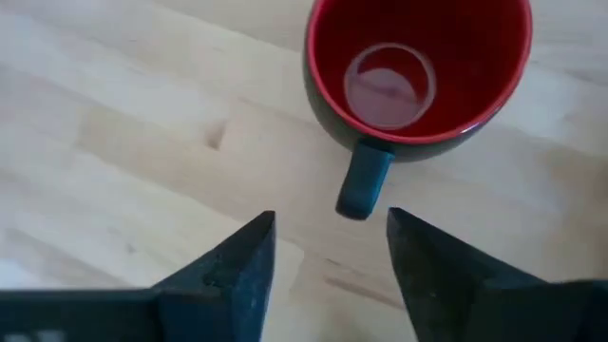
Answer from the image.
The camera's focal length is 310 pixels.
Q: When you look at this photo, can you tell me which of the two, the spot at pixel (238,244) or the spot at pixel (446,194), is positioned farther away from the camera that took it?
A: The spot at pixel (446,194)
Q: When you look at this photo, can you tell me which of the two, the spot at pixel (503,24) or the red-lined dark ceramic mug near (417,70), is positioned farther away from the camera that took it?
A: The red-lined dark ceramic mug near (417,70)
Q: When you look at this photo, can you tell me which of the two, the spot at pixel (481,173) or the spot at pixel (112,103), is positioned farther away from the camera that took it?
A: The spot at pixel (112,103)
